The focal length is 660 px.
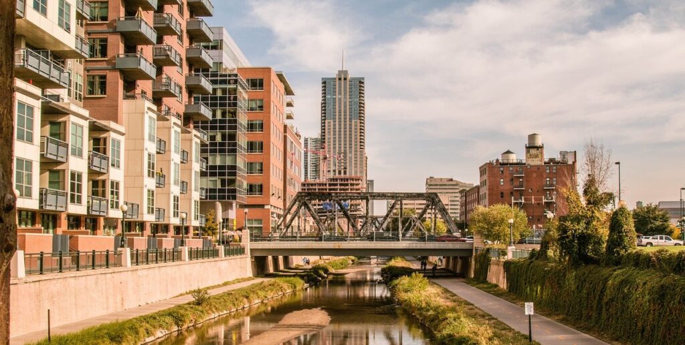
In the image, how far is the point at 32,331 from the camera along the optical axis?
25.4m

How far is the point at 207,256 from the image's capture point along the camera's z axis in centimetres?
5412

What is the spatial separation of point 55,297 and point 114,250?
8.22 m

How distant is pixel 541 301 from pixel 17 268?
88.6 ft

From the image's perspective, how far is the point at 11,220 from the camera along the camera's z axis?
5.61m

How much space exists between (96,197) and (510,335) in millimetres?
30027

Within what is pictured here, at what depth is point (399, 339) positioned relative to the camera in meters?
32.9

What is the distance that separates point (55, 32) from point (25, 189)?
30.3 ft

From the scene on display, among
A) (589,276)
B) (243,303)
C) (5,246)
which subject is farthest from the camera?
(243,303)

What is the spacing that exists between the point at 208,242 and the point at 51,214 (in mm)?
22940

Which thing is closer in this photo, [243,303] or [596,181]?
[243,303]

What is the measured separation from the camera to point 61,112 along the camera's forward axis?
40125mm

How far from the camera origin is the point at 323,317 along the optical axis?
4206 centimetres

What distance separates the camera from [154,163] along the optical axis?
55.4 m

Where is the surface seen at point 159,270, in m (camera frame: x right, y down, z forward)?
(-11.40, 6.08, 41.31)

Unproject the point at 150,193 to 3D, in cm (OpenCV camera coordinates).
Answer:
(-1576, 170, 5453)

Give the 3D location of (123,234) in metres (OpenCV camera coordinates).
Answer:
(-12.25, 3.48, 37.09)

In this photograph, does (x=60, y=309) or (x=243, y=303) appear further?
(x=243, y=303)

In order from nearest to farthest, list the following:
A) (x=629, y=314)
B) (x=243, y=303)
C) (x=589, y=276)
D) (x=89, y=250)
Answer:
(x=629, y=314) < (x=589, y=276) < (x=89, y=250) < (x=243, y=303)

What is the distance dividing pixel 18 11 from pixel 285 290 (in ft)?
104

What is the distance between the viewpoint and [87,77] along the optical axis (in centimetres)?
5166

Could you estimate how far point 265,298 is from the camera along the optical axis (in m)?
50.9
